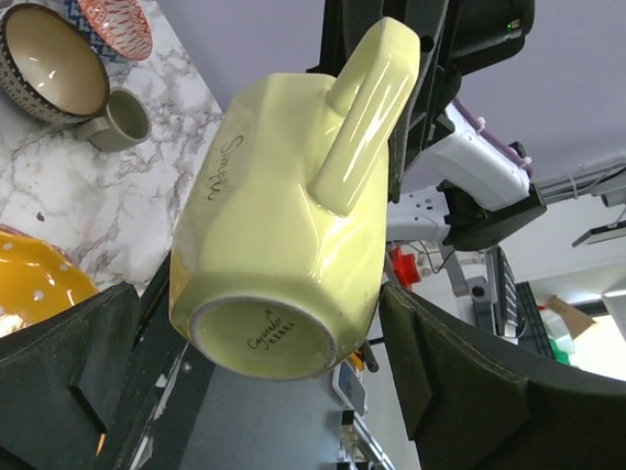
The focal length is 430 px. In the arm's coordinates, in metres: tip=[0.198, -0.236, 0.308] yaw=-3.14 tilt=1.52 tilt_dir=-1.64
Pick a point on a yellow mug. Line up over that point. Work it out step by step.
Yellow mug: at (277, 252)
Going straight down, the gripper lands at: (258, 295)
Gap right in the picture ~ -0.024 m, after correcting for the viewing angle (in raw pixels, the point is right of the landing spot)
Gap up in the picture ~ -0.003 m
Picture right, in the arm's axes = (cos(yaw), sin(yaw)) = (cos(-3.14), sin(-3.14)) = (-1.000, -0.002)
Picture up, in the arm's axes = (-sin(yaw), cos(yaw)) = (0.002, -1.000)
Move = gap right * picture right + gap up * picture up = -0.024 * (-1.000, -0.002) + (-0.003) * (0.002, -1.000) = (0.024, 0.003) m
Target = tip + move = (0.198, -0.236) + (0.024, 0.003) = (0.222, -0.233) m
Length of the move = sqrt(0.024**2 + 0.003**2) = 0.024 m
Already lined up (within 0.02 m)? 0.024 >= 0.02, so no
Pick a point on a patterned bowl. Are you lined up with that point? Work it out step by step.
Patterned bowl: at (47, 67)
Going straight down, the gripper lands at: (258, 295)
Gap right in the picture ~ -0.016 m
Gap up in the picture ~ 0.338 m
Picture right, in the arm's axes = (cos(yaw), sin(yaw)) = (cos(-3.14), sin(-3.14)) = (-1.000, -0.002)
Picture up, in the arm's axes = (-sin(yaw), cos(yaw)) = (0.002, -1.000)
Move = gap right * picture right + gap up * picture up = -0.016 * (-1.000, -0.002) + 0.338 * (0.002, -1.000) = (0.017, -0.338) m
Target = tip + move = (0.198, -0.236) + (0.017, -0.338) = (0.215, -0.574) m
Length of the move = sqrt(0.017**2 + (-0.338)**2) = 0.338 m
Lined up (within 0.02 m)? 0.338 >= 0.02, so no
